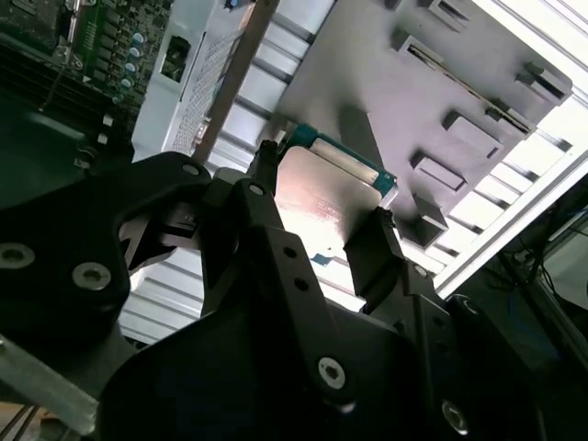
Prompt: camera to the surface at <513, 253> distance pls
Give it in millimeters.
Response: 1389mm

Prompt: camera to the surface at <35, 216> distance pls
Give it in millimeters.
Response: 68mm

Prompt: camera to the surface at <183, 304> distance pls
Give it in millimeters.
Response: 513mm

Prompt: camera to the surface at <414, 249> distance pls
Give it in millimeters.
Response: 439mm

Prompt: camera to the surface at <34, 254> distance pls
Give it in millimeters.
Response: 61mm

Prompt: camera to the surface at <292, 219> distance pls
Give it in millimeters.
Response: 148mm

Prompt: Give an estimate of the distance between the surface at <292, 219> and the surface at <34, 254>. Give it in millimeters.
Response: 98mm

